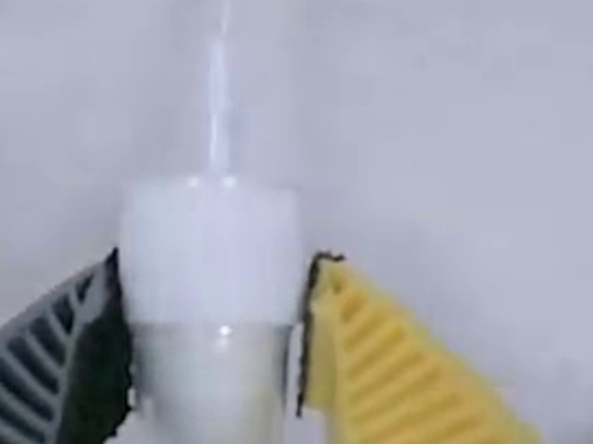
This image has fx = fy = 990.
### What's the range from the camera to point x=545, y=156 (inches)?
Maybe 7 inches.

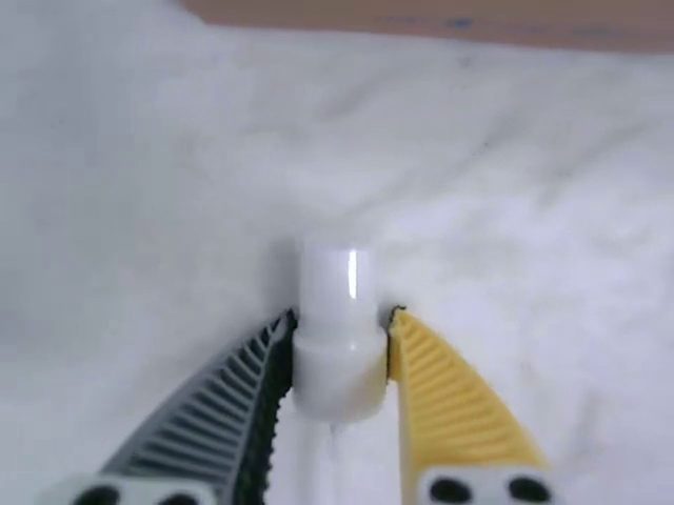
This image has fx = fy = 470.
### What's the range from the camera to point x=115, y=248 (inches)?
Maybe 5 inches.

